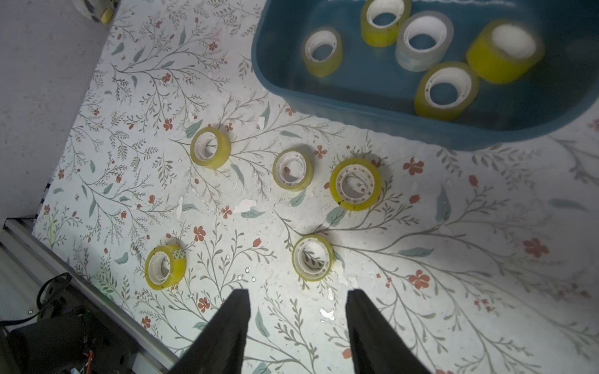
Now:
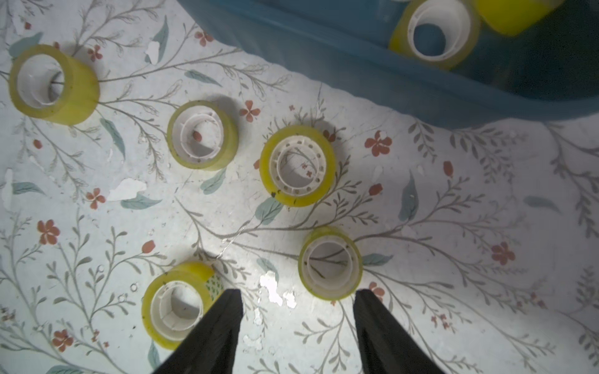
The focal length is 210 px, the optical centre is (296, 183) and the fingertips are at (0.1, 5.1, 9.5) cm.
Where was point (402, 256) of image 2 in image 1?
[442, 249]
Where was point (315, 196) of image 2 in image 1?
[368, 204]
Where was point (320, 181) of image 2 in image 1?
[371, 194]
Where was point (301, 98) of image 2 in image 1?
[354, 140]
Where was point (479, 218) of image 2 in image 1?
[507, 218]
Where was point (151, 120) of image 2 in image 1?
[259, 162]
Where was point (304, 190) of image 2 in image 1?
[360, 200]
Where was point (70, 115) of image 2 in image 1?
[217, 163]
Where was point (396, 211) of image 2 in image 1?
[433, 214]
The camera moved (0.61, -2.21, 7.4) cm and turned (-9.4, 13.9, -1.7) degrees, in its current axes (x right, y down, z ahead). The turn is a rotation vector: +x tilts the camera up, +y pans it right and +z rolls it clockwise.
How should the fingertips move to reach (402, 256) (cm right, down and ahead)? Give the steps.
Same point in image 1: (442, 249)
Lens distortion: small
With the camera's turn undone = (442, 249) rotated by (9.4, -13.9, 1.7) degrees = (372, 210)
Parallax in y = 210 - 256 = -46 px
Pixels from centre = 210 - 183 = 27 px
Depth = (focal length × move down - pixels from centre × move ahead) / parallax = (210 × (-2.21) - 27 × 7.4) / (-46) = (-464.1 - 199.8) / (-46) = -663.9 / (-46) = 14.4 cm
Right of the camera ≈ 7.3 cm
Down from the camera ≈ 4.7 cm
From the fingertips = (right, down, depth) - fingertips = (7.3, 4.7, 14.4) - (0.1, 5.1, 9.5) = (7.2, -0.4, 4.9) cm
Would closing now pinch that exact spot? no
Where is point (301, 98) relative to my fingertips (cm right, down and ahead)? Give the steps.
Same point in image 1: (354, 140)
Lens distortion: small
With the camera's turn undone = (354, 140) rotated by (9.4, -13.9, 1.7) degrees = (305, 106)
Parallax in y = 106 - 98 = 8 px, too small to triangulate
Depth ≈ 15.0 cm
Right of the camera ≈ 0.3 cm
Down from the camera ≈ -5.6 cm
From the fingertips = (right, down, depth) - fingertips = (0.3, -5.6, 15.0) - (0.1, 5.1, 9.5) = (0.2, -10.7, 5.5) cm
Would closing now pinch that exact spot? no
